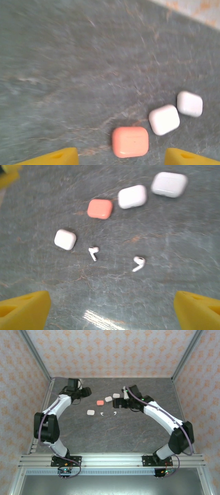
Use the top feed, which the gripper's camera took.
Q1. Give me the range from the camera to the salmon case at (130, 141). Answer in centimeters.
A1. 24.1 cm, roughly.

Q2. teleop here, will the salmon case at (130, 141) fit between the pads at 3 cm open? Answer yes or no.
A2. no

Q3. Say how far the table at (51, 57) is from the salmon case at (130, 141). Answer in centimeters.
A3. My estimate is 16.9 cm.

